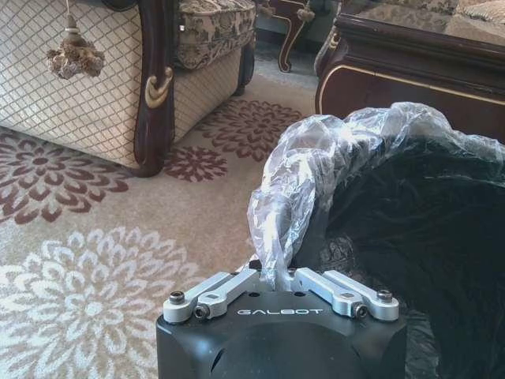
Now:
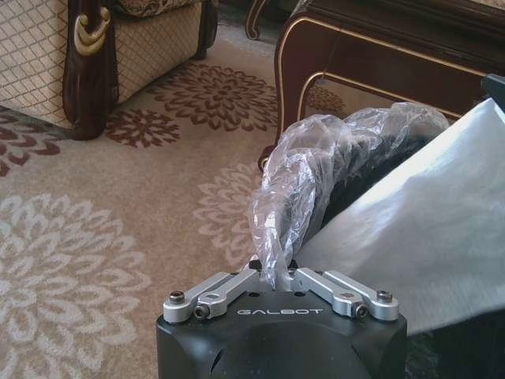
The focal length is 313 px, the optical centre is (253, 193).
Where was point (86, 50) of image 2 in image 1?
[154, 103]
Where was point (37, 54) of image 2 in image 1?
[116, 110]
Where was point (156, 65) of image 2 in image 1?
[204, 106]
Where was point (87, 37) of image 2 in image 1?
[155, 93]
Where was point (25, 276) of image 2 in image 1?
[113, 298]
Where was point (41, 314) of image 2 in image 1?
[128, 331]
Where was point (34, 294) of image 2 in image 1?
[121, 313]
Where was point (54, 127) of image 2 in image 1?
[123, 167]
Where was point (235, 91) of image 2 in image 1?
[273, 123]
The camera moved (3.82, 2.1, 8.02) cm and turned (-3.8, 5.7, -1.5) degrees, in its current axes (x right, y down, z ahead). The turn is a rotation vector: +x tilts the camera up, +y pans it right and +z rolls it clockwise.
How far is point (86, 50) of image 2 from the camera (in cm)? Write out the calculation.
In image 1: (154, 103)
Lens distortion: small
Without the rotation = (154, 103) rotated by (3.8, -5.7, 1.5) degrees = (119, 73)
Disparity in x = 119 - 86 = 33 px
Pixels from centre = 119 - 253 = -134 px
Depth = (focal length * move right - pixels from centre * move ahead) / disparity = (313 * 3.82 - (-134) * 8.02) / 33 = (1195.66 - (-1074.68)) / 33 = 2270.34 / 33 = 68.8 cm
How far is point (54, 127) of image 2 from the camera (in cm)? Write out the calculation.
In image 1: (123, 167)
Lens distortion: small
Without the rotation = (123, 167) rotated by (3.8, -5.7, 1.5) degrees = (85, 140)
Disparity in x = 85 - 54 = 31 px
Pixels from centre = 85 - 253 = -168 px
Depth = (focal length * move right - pixels from centre * move ahead) / disparity = (313 * 3.82 - (-168) * 8.02) / 31 = (1195.66 - (-1347.36)) / 31 = 2543.02 / 31 = 82.0 cm
